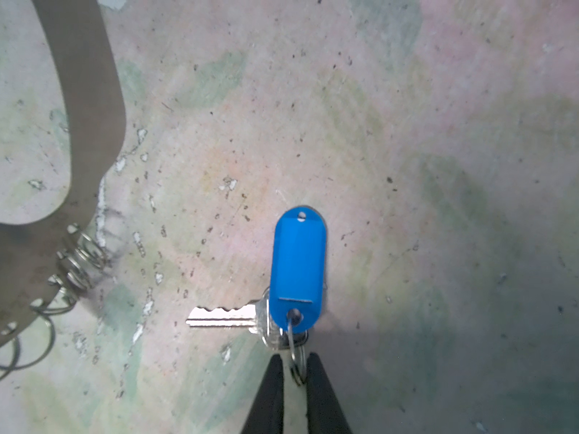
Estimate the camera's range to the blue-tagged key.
10cm.
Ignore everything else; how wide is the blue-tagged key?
2cm.
